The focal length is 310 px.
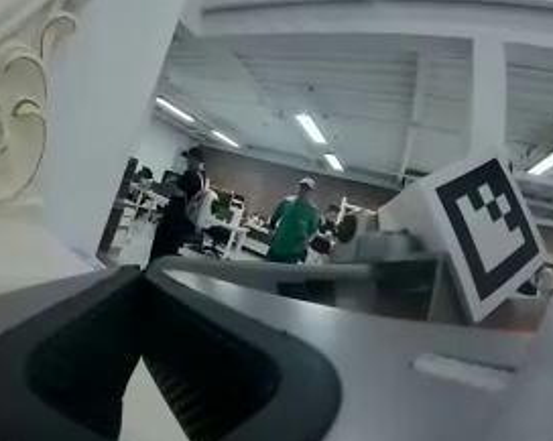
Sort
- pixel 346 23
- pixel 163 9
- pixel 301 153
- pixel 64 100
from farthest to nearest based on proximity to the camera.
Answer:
pixel 301 153 > pixel 346 23 > pixel 163 9 > pixel 64 100

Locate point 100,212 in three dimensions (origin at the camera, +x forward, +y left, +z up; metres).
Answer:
(0.453, 0.280, 0.000)

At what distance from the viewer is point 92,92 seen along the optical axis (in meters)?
0.343

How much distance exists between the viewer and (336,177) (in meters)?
6.040

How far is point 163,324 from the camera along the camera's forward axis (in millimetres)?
98

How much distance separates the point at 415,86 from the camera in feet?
10.034

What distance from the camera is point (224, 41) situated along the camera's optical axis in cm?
276.4

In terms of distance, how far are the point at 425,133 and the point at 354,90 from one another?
4.296 ft

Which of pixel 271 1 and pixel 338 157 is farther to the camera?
pixel 338 157

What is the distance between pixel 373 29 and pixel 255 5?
108.2 centimetres

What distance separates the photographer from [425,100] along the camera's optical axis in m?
3.377

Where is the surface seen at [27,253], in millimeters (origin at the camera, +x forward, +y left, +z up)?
(242, 233, -49)

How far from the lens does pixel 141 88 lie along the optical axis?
44.1 centimetres

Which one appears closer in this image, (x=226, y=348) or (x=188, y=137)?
(x=226, y=348)

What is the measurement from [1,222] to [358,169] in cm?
586.6

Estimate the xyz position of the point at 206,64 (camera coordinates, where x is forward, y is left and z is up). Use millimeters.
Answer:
(3589, 799, 2003)

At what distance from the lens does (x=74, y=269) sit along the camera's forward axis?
26.2cm

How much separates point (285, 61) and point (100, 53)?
10.909 ft

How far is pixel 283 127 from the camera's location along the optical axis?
15.455 ft

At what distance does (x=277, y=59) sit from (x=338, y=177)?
3.125m

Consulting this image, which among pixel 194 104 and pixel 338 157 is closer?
pixel 194 104

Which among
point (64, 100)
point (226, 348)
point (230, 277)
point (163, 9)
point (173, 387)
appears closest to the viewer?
point (226, 348)

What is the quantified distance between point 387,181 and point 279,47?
12.127 feet
